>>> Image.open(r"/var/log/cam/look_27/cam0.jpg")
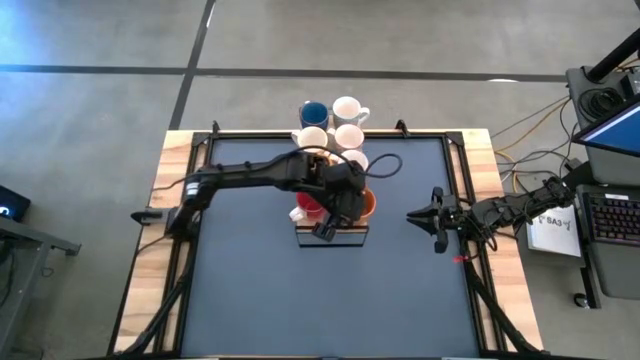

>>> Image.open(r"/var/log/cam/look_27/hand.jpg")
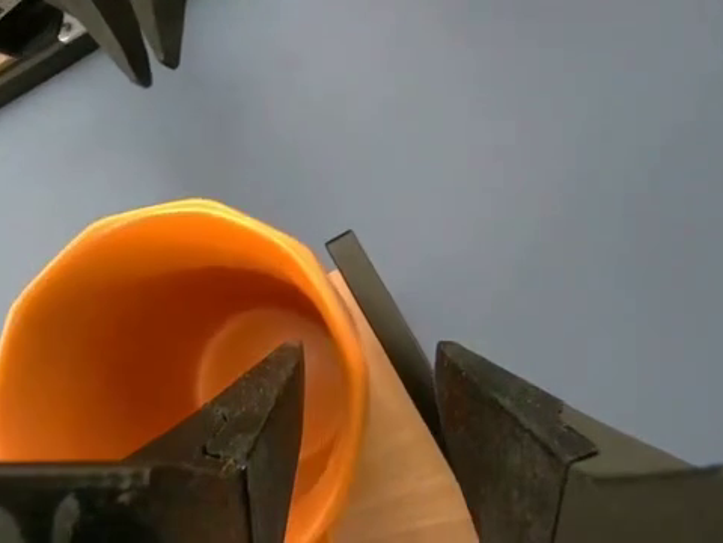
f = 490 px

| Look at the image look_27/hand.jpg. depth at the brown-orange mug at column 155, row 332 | 148 millimeters |
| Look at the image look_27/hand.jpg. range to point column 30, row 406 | 112 millimeters |
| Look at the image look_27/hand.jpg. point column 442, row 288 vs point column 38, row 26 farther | point column 442, row 288 |
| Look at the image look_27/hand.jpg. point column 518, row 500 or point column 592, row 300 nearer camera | point column 518, row 500 |
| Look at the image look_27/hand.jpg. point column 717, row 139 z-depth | 345 millimeters |
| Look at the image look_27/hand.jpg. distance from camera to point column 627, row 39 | 366 millimeters |
